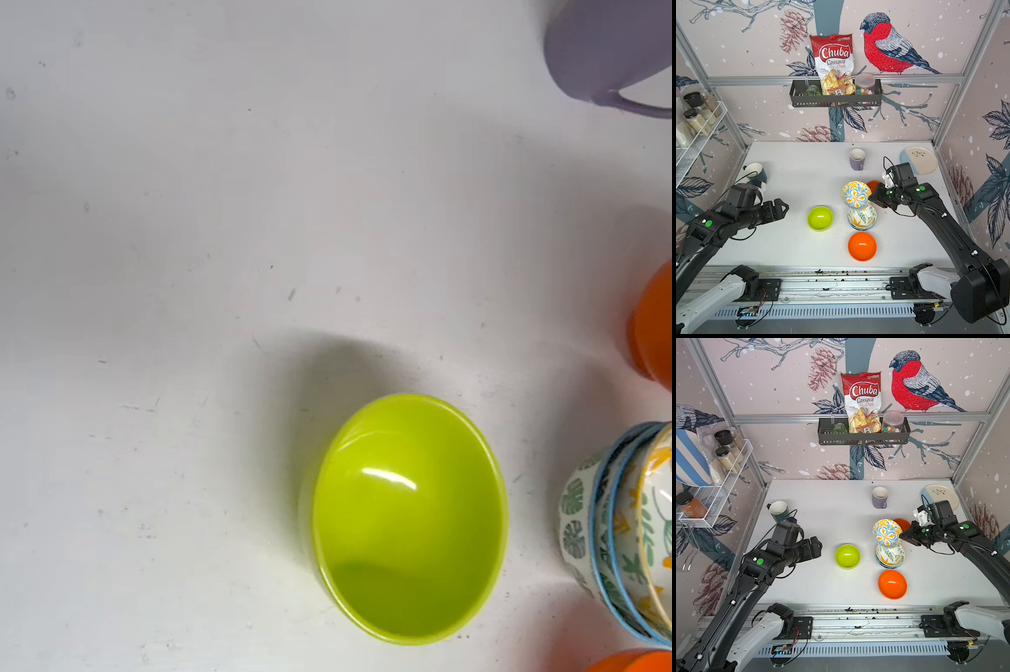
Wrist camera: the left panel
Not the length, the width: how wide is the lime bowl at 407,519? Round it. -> The estimated width of the lime bowl at 407,519 is 4 inches.
